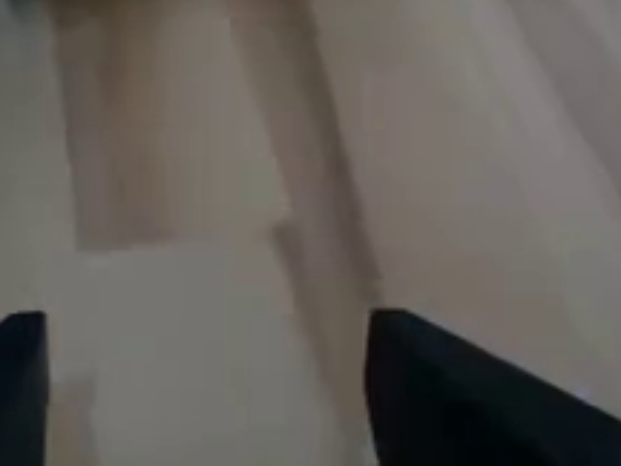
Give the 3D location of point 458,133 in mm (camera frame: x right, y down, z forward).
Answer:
(32, -23, 224)

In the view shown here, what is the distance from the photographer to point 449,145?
0.222m

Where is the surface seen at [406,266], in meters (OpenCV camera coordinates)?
(0.019, 0.007, 0.200)

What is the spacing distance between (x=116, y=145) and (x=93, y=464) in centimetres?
8.0

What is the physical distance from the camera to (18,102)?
22.4 centimetres

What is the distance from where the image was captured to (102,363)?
0.180 metres

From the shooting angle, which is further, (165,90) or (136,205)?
(165,90)

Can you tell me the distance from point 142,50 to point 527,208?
10.1 centimetres

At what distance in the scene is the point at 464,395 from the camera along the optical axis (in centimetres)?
8.7

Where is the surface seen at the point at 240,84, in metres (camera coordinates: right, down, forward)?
(-0.018, -0.037, 0.232)

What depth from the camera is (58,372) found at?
178 millimetres

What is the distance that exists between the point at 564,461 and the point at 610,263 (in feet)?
0.441

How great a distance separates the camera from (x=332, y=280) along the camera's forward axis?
0.196 m

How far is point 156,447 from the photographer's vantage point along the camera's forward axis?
0.558ft

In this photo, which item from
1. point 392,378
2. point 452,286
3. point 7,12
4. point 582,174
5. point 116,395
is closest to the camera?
point 392,378

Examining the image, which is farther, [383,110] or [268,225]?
[383,110]

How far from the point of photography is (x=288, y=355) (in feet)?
0.606

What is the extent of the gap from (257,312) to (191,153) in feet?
0.151

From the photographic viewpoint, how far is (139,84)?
23.0 cm

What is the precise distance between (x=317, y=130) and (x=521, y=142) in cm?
4.5

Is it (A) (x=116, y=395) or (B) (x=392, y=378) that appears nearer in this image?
(B) (x=392, y=378)

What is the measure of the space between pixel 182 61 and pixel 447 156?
0.069m

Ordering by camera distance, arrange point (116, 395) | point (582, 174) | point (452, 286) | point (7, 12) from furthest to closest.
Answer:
point (7, 12)
point (582, 174)
point (452, 286)
point (116, 395)
